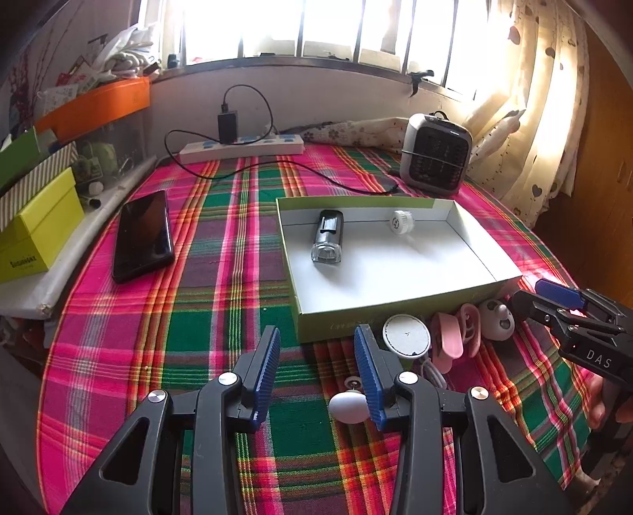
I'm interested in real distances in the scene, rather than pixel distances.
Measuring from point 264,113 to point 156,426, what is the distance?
0.606m

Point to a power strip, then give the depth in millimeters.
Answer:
[241, 149], 418 millimeters

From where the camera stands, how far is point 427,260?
24.4 cm

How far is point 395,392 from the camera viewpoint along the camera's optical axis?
7.3cm

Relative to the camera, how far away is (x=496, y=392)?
0.139 m

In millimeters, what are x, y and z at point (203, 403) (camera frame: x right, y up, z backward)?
(-36, -42, -63)

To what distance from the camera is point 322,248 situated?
0.700 feet

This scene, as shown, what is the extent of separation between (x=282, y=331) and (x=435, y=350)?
115 mm

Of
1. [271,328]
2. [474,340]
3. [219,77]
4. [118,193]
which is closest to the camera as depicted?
[271,328]

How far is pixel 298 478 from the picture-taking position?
10.1 centimetres

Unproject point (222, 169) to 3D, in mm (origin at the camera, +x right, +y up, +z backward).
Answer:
(-164, 175, -382)

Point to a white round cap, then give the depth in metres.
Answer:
(402, 222), 0.255 metres

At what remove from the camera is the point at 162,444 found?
1.80 inches

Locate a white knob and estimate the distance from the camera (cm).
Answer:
[348, 408], 11.8 cm

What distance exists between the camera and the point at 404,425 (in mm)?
64

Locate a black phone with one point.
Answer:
(143, 234)

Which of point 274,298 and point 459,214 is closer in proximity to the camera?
point 274,298

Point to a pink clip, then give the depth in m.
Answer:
(449,337), 0.152 m

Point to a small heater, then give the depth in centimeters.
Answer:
(435,155), 33.3 centimeters

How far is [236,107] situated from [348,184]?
35.8 centimetres

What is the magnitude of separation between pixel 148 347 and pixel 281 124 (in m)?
0.547

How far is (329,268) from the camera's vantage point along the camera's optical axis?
0.727 ft

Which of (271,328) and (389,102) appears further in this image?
(389,102)
